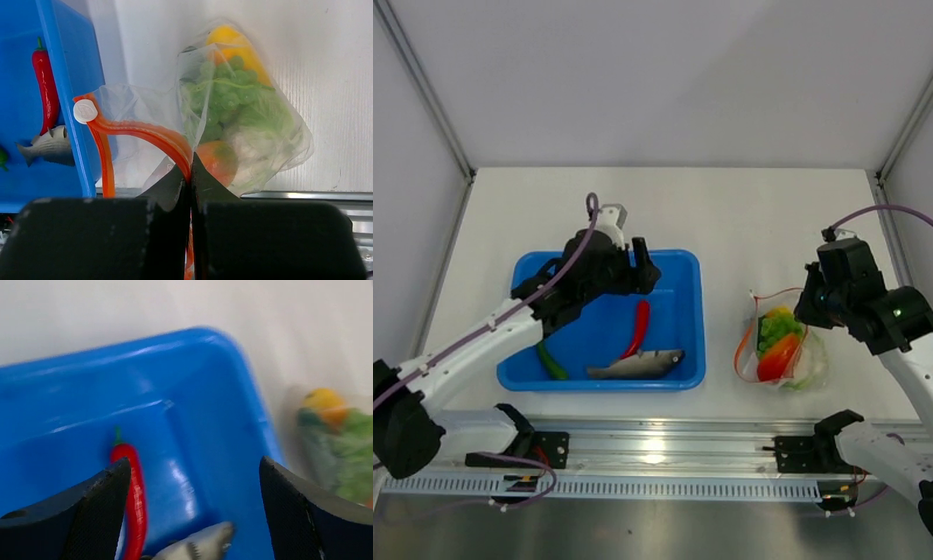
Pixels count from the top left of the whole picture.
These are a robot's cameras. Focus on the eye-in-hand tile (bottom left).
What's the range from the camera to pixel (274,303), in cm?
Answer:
46.6 centimetres.
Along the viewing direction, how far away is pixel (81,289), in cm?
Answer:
34.7 centimetres.
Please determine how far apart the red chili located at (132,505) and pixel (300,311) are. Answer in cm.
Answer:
43.4 centimetres.
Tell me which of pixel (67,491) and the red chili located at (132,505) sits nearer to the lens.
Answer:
Pixel (67,491).
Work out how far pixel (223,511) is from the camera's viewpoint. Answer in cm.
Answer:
32.8 centimetres.
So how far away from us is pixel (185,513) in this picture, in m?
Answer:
0.339 metres.
